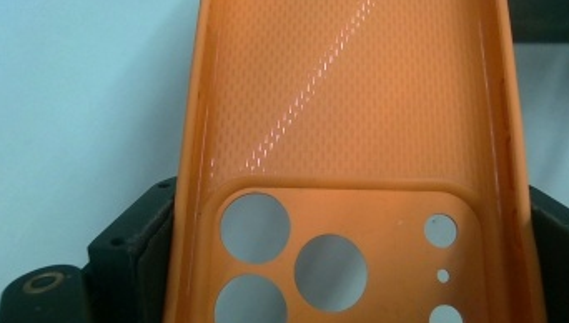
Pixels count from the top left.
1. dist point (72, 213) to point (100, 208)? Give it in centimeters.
1.2 cm.
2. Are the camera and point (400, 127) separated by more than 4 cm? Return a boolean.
True
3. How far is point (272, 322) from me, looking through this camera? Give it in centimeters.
15.1 cm.
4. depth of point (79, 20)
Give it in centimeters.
18.8 cm.
